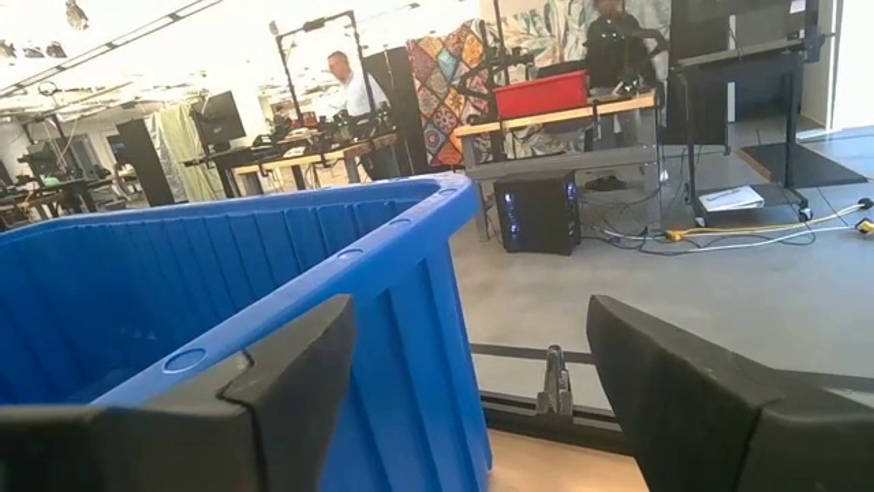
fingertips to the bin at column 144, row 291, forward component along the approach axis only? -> 28.0 cm
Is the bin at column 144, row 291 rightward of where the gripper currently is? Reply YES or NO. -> NO
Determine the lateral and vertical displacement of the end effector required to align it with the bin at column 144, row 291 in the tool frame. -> 28.9 cm left, 13.4 cm down
